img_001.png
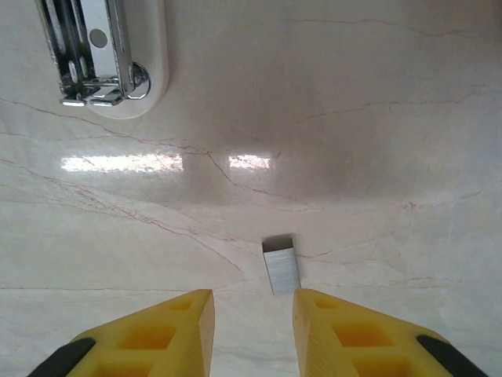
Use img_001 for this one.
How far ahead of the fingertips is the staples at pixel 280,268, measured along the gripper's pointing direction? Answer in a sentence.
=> The fingertips would come level with the staples at pixel 280,268 after a forward move of 3.5 cm.
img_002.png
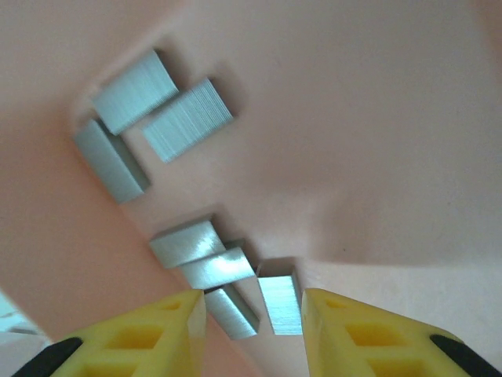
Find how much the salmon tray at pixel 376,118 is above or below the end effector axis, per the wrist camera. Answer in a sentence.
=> In the end effector frame, the vertical misalignment between the approach axis and the salmon tray at pixel 376,118 is 5.2 cm up.
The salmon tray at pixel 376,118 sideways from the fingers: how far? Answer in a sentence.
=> The side-to-side move that centers the gripper on the salmon tray at pixel 376,118 is 3.5 cm to the right.
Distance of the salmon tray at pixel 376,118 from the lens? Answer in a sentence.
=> The depth of the salmon tray at pixel 376,118 is 8.6 cm.
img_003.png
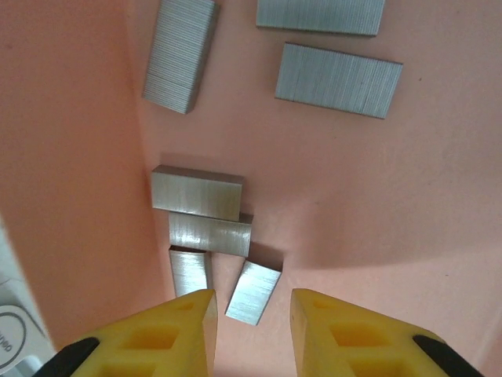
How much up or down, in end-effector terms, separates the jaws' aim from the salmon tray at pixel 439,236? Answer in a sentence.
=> Relative to where the jaws point in the wrist view, the salmon tray at pixel 439,236 is 1.9 cm up.
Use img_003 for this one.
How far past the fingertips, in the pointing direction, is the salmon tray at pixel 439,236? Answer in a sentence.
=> The axial distance from the jaws to the salmon tray at pixel 439,236 is 1.0 cm.
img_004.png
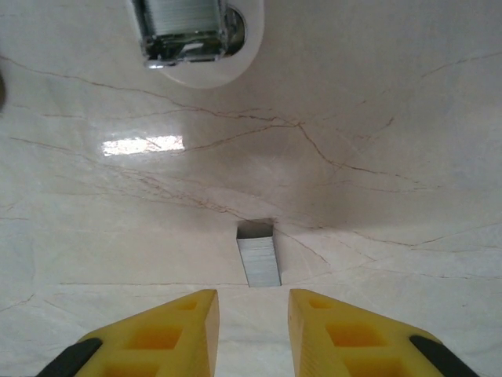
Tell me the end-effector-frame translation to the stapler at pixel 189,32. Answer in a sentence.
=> To touch the stapler at pixel 189,32, the robot must shift its gripper 1.1 cm to the left, 7.3 cm up and 0.8 cm back.
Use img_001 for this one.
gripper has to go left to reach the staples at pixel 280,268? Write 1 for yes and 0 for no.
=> 0
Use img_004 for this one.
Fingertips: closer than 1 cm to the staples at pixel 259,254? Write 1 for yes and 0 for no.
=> 0
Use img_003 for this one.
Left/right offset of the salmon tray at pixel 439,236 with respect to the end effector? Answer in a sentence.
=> The left/right displacement of the salmon tray at pixel 439,236 relative to the tool tip is 5.7 cm to the right.
